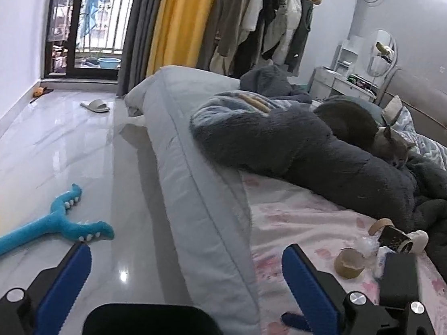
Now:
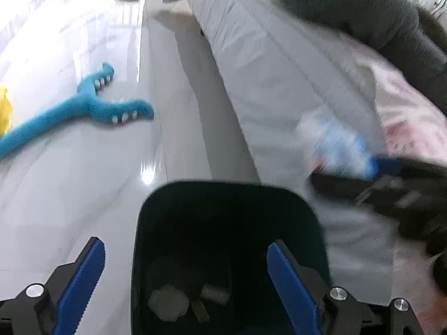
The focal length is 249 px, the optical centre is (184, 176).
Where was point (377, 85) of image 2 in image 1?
[253, 228]
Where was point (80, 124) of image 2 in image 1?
[54, 239]
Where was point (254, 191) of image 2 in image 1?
[166, 309]
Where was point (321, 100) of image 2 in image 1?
[219, 238]
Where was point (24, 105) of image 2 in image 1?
[7, 215]
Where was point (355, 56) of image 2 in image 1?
[247, 196]
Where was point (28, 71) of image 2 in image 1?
[10, 182]
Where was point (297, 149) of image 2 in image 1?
[204, 275]
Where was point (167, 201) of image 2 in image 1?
[104, 315]
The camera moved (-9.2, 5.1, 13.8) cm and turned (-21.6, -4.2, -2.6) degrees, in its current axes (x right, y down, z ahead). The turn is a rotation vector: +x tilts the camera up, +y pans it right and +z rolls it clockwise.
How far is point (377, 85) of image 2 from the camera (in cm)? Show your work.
Same point in image 1: (253, 228)
Lens distortion: too large to triangulate
Depth by eye ~ 20.0 cm
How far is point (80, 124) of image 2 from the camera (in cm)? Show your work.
Same point in image 1: (54, 239)
Lens distortion: too large to triangulate
Depth by eye ~ 64.1 cm
